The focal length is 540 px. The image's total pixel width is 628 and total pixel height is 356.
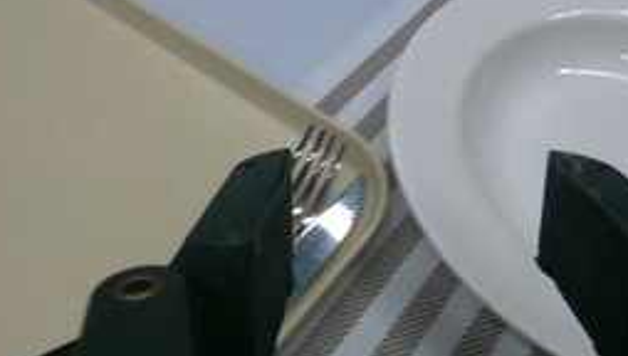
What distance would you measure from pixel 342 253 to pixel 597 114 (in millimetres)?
136

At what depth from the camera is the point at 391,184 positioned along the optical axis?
0.23m

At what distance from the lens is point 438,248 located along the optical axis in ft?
0.57

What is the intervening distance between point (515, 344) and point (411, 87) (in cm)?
10.6

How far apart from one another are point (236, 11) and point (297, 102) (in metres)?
0.09

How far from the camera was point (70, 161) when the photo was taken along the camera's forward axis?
24.1 cm

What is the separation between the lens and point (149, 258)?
0.21 m

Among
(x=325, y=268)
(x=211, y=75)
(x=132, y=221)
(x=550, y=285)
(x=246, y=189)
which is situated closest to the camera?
(x=246, y=189)

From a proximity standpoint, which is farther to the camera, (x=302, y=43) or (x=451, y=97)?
(x=302, y=43)

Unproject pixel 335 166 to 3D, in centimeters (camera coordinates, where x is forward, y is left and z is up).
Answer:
(23.2, -1.0, 0.5)

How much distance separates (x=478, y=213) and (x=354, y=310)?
57mm

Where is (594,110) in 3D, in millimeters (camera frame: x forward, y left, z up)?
(237, -131, 32)

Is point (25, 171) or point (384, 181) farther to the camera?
point (25, 171)

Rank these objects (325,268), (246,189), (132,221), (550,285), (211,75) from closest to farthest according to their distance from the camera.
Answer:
(246,189)
(550,285)
(325,268)
(132,221)
(211,75)

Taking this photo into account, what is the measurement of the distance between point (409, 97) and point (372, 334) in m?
0.09

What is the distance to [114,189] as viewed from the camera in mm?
233

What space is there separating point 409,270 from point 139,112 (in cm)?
14.3

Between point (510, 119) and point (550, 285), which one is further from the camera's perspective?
point (510, 119)

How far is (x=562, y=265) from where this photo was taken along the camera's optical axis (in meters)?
0.09

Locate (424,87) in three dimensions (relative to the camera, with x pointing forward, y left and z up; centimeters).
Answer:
(21.7, -4.6, 3.7)

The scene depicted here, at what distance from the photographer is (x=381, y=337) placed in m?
0.19

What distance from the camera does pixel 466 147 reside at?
0.21 m

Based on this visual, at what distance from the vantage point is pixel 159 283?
72 millimetres
